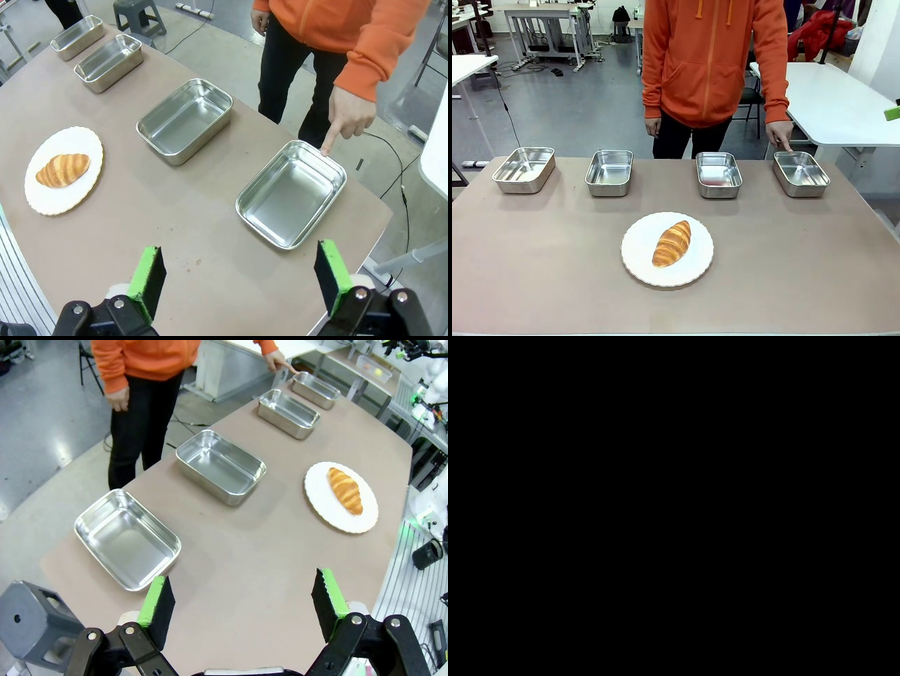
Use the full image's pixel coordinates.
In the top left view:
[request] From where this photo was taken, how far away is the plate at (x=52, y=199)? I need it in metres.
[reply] Looks like 0.529 metres.
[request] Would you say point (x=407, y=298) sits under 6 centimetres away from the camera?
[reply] Nope.
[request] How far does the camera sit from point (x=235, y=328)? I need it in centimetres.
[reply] Roughly 40.1 centimetres from the viewpoint.
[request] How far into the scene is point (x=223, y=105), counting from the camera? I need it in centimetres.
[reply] It's roughly 58.6 centimetres from the lens.
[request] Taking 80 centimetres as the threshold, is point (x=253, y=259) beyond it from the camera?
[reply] Nope.
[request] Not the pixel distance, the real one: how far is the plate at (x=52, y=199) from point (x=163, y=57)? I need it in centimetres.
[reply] I'd say 47.0 centimetres.
